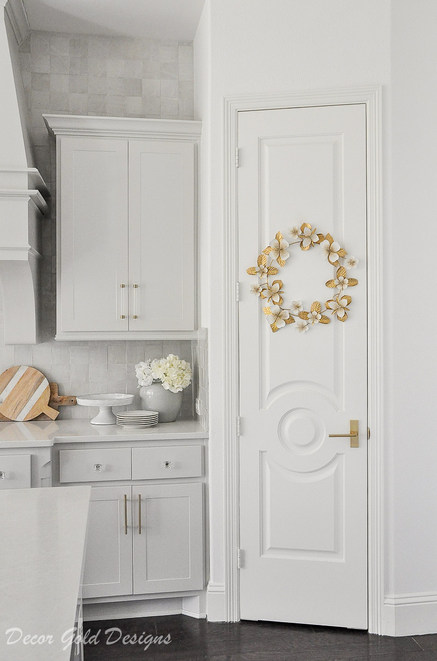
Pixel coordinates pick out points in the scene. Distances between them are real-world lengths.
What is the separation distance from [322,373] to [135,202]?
1.35 metres

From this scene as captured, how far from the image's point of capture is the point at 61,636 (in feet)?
2.92

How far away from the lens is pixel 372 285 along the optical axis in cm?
260

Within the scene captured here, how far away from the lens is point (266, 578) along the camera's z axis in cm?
265

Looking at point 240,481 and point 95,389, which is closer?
point 240,481

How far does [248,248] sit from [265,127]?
1.92 feet

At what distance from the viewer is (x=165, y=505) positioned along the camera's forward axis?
274 centimetres

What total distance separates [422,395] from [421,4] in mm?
1859

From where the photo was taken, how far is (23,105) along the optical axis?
2893 mm

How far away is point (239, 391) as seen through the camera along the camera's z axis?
267 centimetres

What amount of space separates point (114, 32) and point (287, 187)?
151 cm

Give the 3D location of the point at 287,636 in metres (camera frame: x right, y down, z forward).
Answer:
(0.32, 1.43, 2.56)

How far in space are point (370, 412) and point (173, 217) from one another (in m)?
1.45

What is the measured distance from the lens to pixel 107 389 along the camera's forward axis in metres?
3.25

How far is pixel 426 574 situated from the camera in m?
2.63

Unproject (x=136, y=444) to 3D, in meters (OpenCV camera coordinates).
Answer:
(-0.41, 0.57, 2.74)

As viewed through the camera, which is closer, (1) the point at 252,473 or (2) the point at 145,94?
(1) the point at 252,473

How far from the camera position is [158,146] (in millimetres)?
2982

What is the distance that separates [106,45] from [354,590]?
3271mm

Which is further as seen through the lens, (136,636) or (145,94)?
(145,94)

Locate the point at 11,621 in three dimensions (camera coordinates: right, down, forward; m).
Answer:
(-0.36, 0.50, 0.94)
